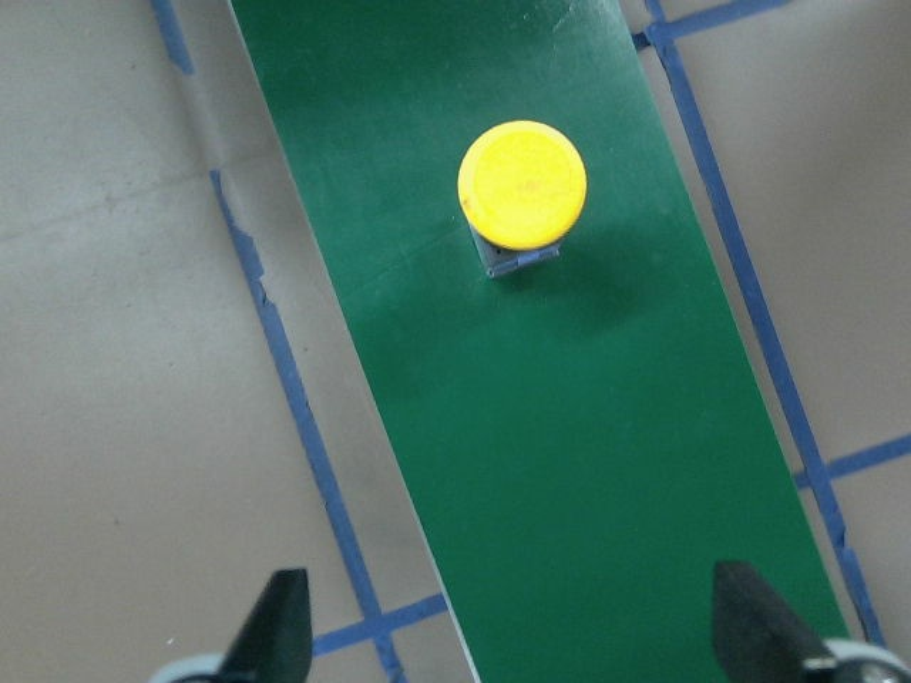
Q1. Test: the yellow cap @ <523, 171> width greater than 3 cm?
1: No
2: Yes
A1. 2

